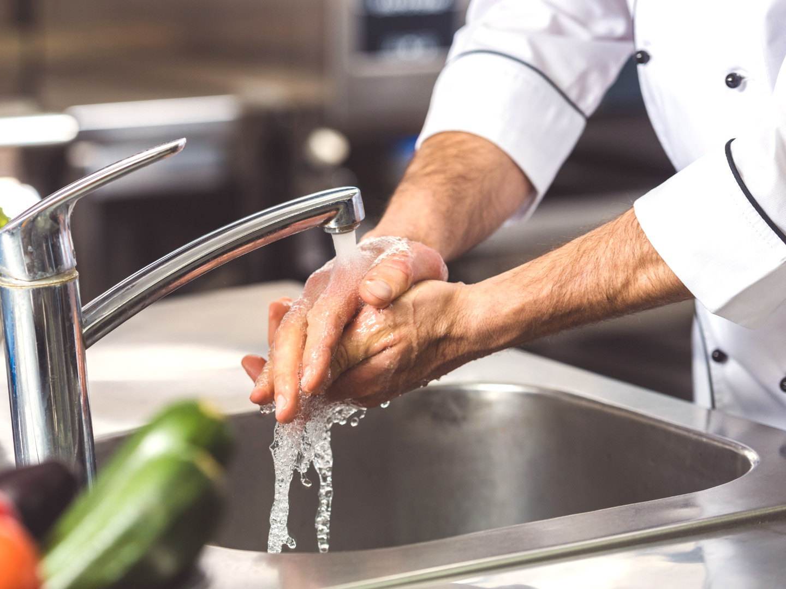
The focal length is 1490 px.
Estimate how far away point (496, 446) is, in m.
1.395
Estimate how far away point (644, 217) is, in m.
1.168
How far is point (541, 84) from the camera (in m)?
1.593
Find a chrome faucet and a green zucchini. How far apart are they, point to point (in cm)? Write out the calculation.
Chrome faucet: at (75, 327), depth ≈ 100.7 cm
Green zucchini: at (152, 444), depth ≈ 73.8 cm
Offset across the image ≈ 8.9 cm
Depth offset = 100.7 − 73.8 = 26.9 cm
Straight-line distance = √(offset across the image² + depth offset²) = √(8.9² + 26.9²) = 28.3 cm
